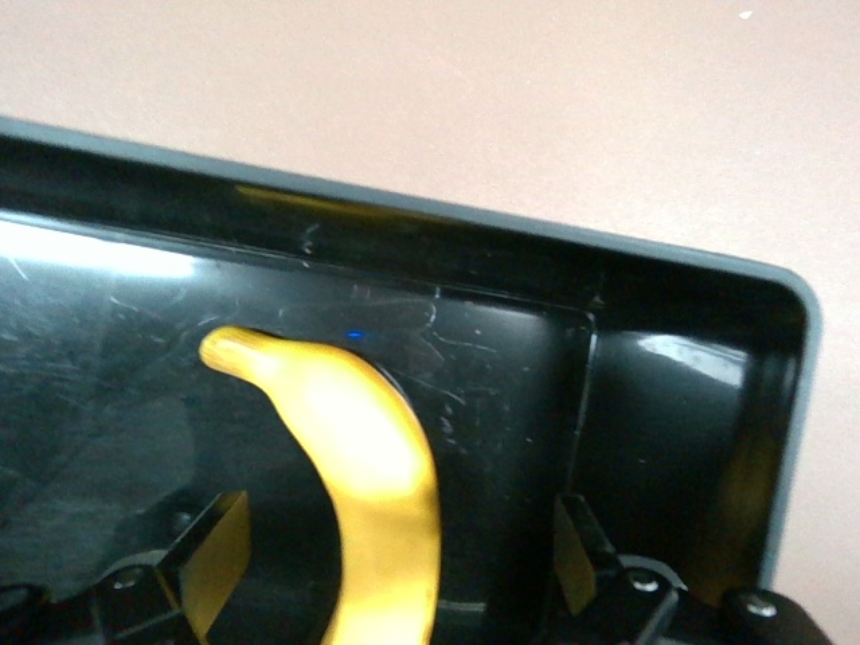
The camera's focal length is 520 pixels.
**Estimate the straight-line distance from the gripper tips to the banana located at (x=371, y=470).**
Close to 22 millimetres.

